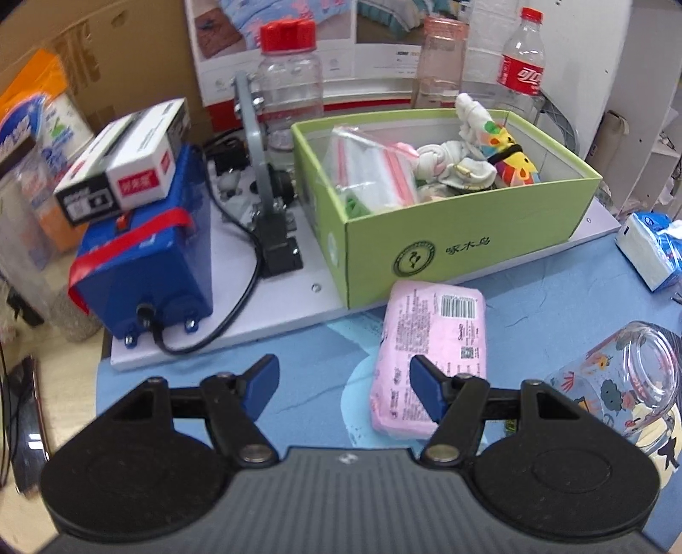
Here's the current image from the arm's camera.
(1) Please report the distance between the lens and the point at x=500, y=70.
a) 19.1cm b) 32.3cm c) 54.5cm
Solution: b)
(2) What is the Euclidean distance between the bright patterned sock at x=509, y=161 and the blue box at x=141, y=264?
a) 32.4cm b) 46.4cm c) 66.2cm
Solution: a)
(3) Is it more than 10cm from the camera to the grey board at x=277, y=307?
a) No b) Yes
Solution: b)
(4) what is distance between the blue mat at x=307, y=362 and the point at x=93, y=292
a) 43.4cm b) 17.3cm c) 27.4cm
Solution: b)
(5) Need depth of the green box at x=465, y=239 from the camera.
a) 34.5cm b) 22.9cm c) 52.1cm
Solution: b)
